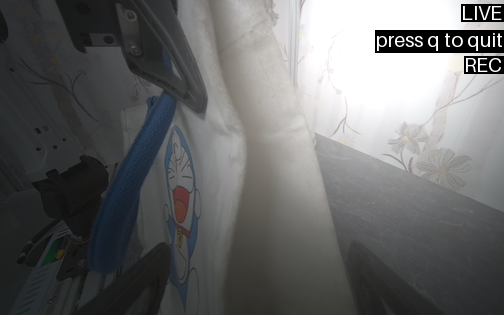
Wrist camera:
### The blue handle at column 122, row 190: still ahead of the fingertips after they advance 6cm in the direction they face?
no

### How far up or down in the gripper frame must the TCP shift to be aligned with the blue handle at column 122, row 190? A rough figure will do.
2cm up

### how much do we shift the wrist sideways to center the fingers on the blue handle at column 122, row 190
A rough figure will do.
8cm to the left

